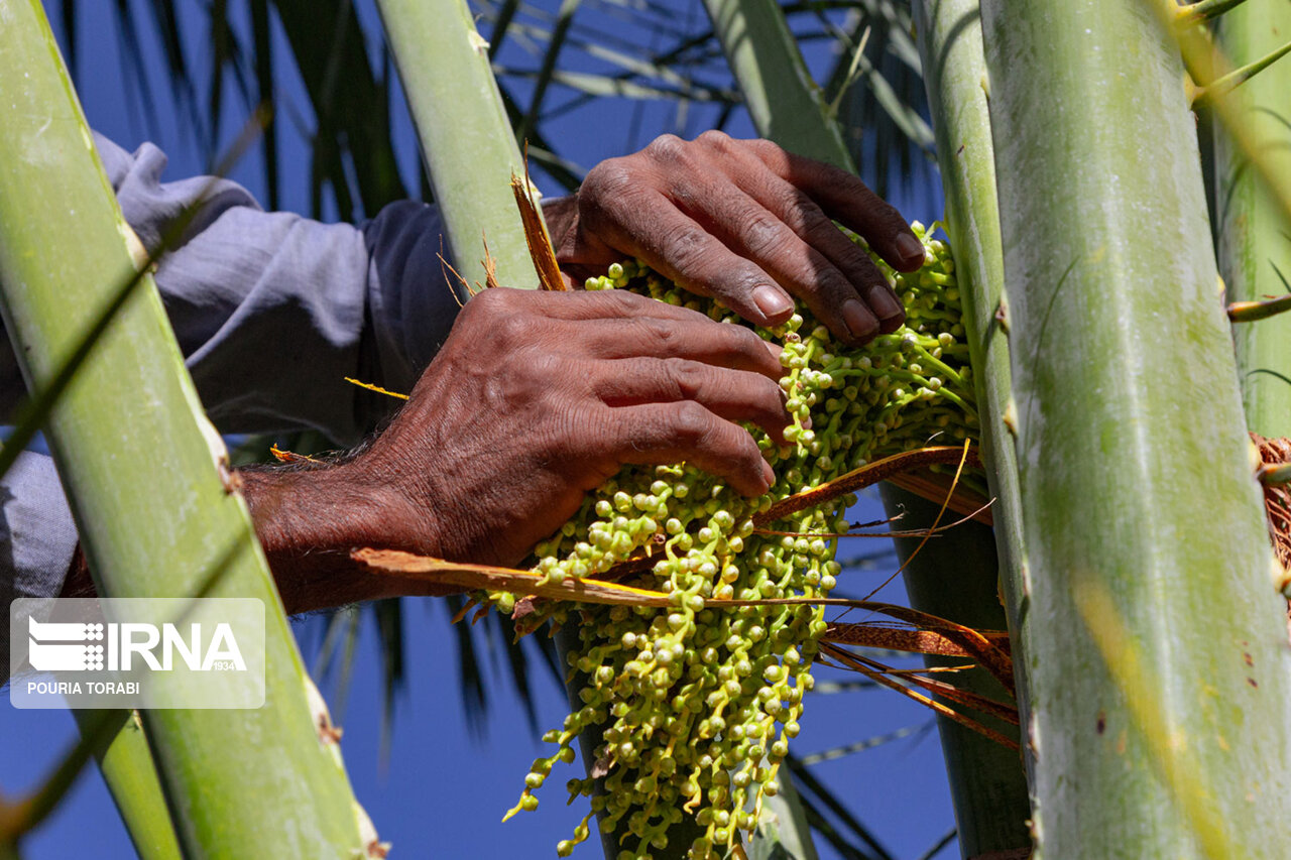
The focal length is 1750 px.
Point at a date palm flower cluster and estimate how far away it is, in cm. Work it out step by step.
Location: (734, 575)
Edge pixels: (565, 854), (926, 234)
Size in pixels = sqrt((926 - 565)^2 + (854 - 234)^2) = 717 px
Real size ≈ 30.0 cm
Depth = focal length * real size / size in pixels = 1750 * 30.0 / 717 = 73.2 cm
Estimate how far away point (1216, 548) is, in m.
0.575
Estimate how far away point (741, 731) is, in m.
0.712
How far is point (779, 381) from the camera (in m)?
0.768
